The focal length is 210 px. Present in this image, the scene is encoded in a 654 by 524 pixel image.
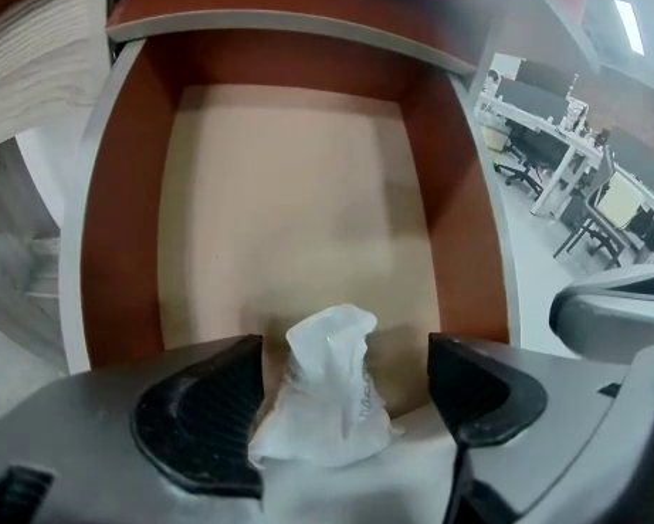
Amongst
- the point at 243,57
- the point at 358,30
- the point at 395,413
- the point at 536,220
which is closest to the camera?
the point at 358,30

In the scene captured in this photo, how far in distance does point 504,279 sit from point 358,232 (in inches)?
3.46

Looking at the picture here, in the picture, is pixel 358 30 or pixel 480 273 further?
pixel 480 273

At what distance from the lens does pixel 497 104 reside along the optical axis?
1.40 metres

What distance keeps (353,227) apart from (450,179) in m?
0.07

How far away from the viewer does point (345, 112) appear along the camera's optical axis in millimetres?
131

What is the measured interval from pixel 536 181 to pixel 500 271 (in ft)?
9.73

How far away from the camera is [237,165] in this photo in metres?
0.11

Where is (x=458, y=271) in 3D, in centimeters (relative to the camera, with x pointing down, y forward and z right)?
(0.8, 11.9, 8.2)

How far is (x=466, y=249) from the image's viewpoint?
0.366 ft

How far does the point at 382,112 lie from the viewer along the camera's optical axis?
0.14 metres

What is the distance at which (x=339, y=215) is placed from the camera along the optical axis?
12.8cm

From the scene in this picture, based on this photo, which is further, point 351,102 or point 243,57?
point 351,102

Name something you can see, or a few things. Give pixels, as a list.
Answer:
- drawer [121, 219]
- shelf [305, 14]
- wood-grain panel [20, 78]

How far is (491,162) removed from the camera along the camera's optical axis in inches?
3.60

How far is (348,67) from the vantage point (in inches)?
4.12

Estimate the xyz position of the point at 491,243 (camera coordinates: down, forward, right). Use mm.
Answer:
(-7, 94, 88)

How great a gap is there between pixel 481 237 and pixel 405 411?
0.13 metres
